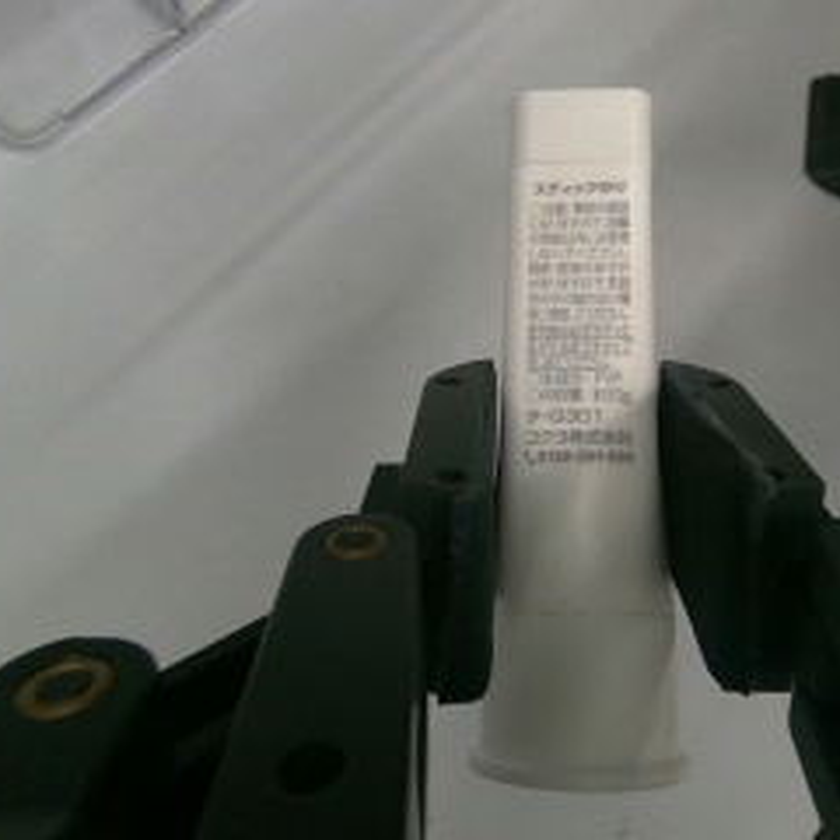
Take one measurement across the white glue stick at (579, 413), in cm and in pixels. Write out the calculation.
True size ≈ 9.0 cm
Opposite edges: (579, 92), (579, 789)
Size in the image = 789 − 92 = 697 px
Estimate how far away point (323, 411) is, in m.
0.157
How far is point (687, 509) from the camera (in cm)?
9.1
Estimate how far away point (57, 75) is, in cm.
15.1
